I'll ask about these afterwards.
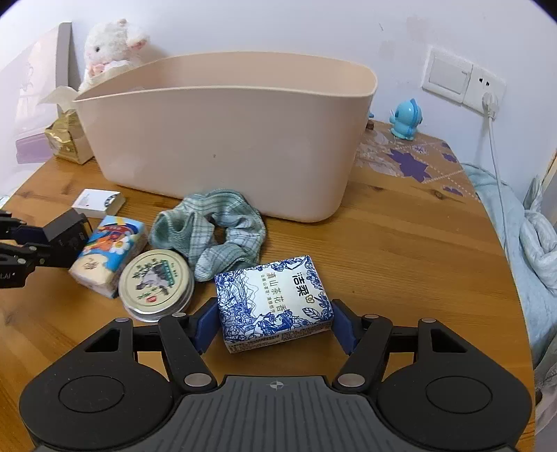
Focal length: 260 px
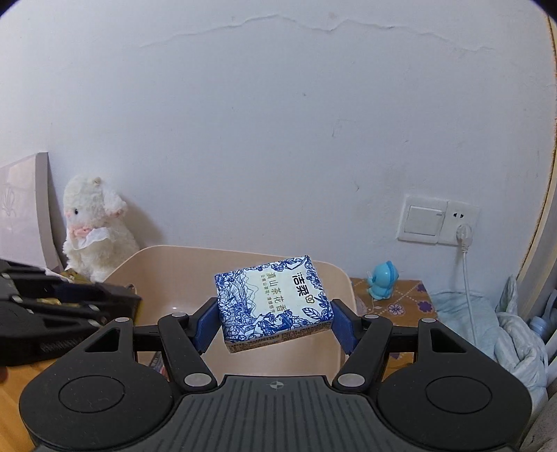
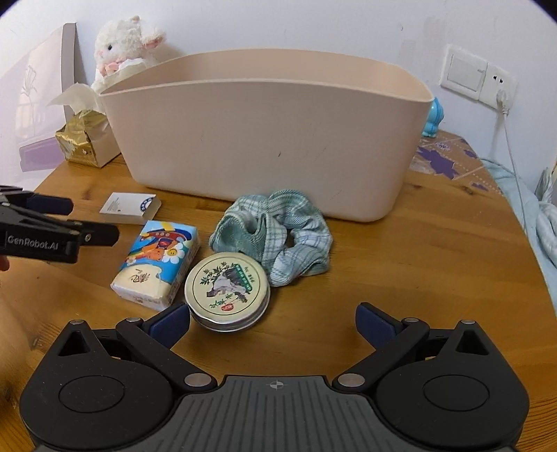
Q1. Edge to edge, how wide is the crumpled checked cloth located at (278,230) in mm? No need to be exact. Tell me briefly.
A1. Around 82 millimeters, I'd say.

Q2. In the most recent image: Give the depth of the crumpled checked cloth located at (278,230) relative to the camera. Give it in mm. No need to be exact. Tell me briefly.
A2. About 170 millimeters from the camera.

